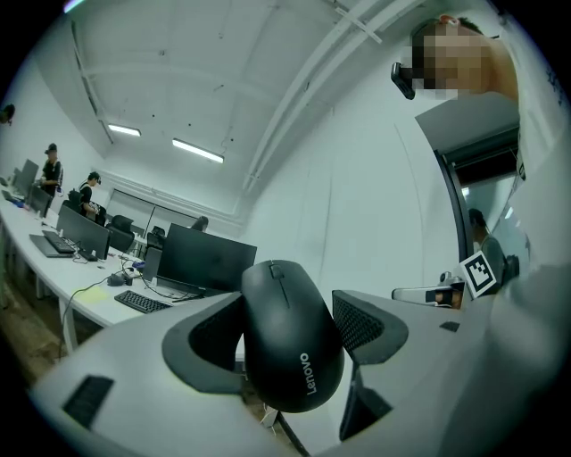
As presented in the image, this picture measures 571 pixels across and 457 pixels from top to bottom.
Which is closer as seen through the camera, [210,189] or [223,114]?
[223,114]

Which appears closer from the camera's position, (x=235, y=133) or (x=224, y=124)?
(x=224, y=124)

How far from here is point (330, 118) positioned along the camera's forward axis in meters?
1.169

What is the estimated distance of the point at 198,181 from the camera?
10.554 ft

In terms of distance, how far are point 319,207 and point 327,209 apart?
9.1cm

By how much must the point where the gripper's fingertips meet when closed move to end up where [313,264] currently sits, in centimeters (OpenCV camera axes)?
(14.8, 15.9, 64.8)

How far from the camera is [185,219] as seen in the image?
3.367 m

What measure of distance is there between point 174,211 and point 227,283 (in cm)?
381.4

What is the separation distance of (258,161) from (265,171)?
0.664m

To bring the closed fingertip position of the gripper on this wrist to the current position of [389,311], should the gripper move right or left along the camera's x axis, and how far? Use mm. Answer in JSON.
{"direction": "right", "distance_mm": 43}

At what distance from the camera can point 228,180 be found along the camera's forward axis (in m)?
3.610

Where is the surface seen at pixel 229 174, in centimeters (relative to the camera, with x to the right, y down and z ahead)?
(-166.4, -157.3, 361.2)

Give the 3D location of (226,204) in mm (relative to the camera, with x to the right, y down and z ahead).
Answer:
(-1711, -661, 3589)

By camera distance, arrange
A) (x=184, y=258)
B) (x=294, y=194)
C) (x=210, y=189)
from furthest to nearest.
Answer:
(x=210, y=189) → (x=294, y=194) → (x=184, y=258)

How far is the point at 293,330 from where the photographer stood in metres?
0.067

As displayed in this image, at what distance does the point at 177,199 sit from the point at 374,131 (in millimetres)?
4147

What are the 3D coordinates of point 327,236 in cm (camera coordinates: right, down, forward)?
(23.0, 4.9, 73.0)

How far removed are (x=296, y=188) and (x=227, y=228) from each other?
3.017 meters

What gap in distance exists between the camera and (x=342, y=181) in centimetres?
75.4

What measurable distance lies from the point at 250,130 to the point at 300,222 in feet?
8.142

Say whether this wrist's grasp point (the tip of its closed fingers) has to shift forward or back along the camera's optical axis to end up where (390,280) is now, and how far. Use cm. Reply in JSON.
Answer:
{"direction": "forward", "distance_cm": 25.5}

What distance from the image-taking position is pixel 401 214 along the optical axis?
39.5 cm

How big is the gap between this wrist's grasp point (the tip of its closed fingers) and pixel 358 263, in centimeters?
49.5

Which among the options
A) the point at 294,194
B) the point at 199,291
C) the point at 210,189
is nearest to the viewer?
the point at 199,291

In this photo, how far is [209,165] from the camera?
3.293 metres

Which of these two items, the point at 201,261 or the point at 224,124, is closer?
the point at 201,261

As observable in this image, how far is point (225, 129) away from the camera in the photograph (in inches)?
92.05
